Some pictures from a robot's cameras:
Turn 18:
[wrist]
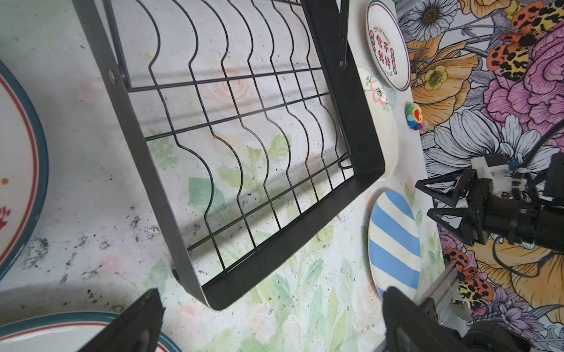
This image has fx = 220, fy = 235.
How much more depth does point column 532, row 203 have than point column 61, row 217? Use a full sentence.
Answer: Along the optical axis, point column 532, row 203 is offset behind point column 61, row 217 by 7.8 inches.
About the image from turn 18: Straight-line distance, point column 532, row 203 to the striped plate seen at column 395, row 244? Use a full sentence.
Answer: The distance of point column 532, row 203 from the striped plate seen at column 395, row 244 is about 8.0 inches.
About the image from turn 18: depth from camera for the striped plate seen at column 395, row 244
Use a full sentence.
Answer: The camera is separated from the striped plate seen at column 395, row 244 by 17.9 inches.
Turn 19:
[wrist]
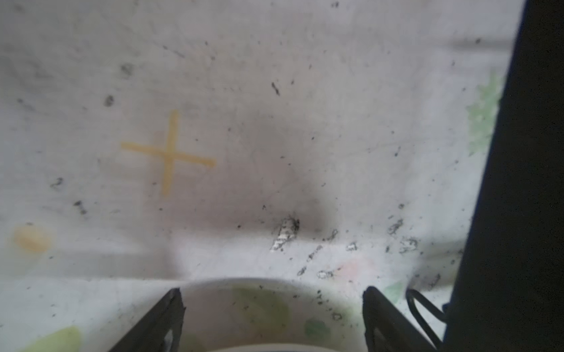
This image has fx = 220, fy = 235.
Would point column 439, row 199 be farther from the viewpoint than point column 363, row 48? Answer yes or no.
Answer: yes
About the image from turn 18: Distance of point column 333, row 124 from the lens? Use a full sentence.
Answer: The depth at point column 333, row 124 is 13.4 inches.
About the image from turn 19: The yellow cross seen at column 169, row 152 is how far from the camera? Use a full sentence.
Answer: Measured from the camera, the yellow cross seen at column 169, row 152 is 3.3 inches away.
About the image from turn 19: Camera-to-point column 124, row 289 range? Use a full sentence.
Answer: Point column 124, row 289 sits 3.9 inches from the camera.
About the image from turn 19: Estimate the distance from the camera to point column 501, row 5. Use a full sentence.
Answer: The camera's distance to point column 501, row 5 comes out to 3.5 inches.
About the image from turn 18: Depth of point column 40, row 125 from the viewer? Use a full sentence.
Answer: From the lens, point column 40, row 125 is about 5.3 inches away.
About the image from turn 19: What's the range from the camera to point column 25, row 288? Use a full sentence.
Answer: Along the camera's viewing axis, point column 25, row 288 is 3.6 inches out.
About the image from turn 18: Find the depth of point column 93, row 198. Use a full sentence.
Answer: Point column 93, row 198 is at a depth of 6.5 inches.
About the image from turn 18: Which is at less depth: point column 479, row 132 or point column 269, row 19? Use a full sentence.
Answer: Of point column 479, row 132 and point column 269, row 19, nearest the camera position is point column 269, row 19.
